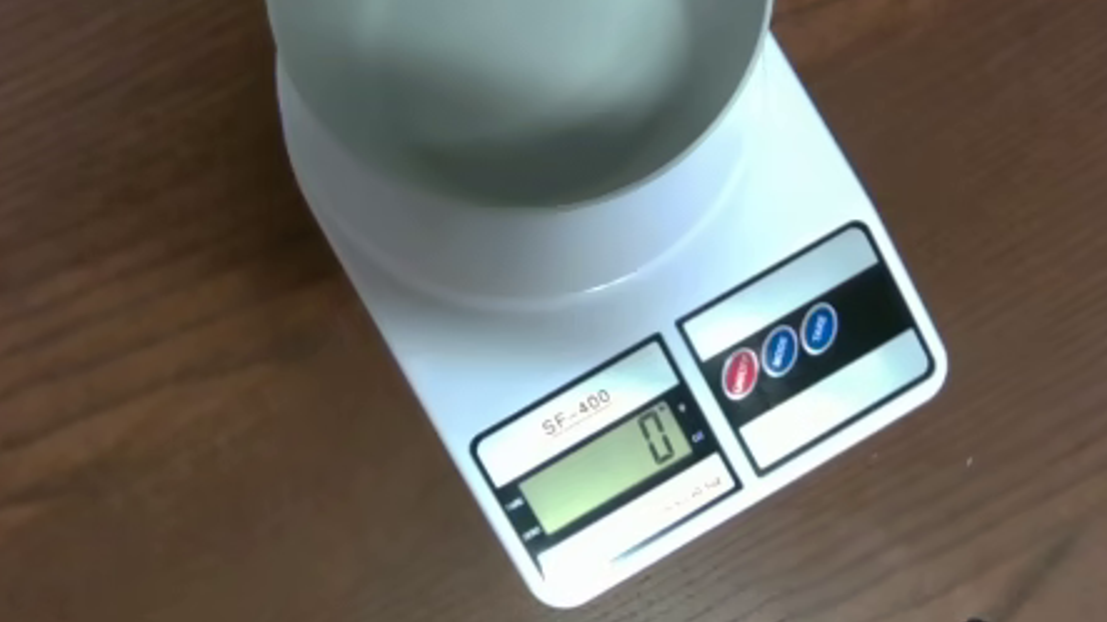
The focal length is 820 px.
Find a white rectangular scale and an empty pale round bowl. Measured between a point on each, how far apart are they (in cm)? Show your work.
White rectangular scale: pixel (506, 370), depth ≈ 24.6 cm
Empty pale round bowl: pixel (506, 103), depth ≈ 22.9 cm
Difference across the image ≈ 7.5 cm
Depth difference = 24.6 − 22.9 = 1.7 cm
Straight-line distance = √(difference across the image² + depth difference²) = √(7.5² + 1.7²) = 7.7 cm
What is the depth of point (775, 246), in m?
0.252
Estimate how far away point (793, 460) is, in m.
0.256
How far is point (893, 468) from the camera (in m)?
0.272
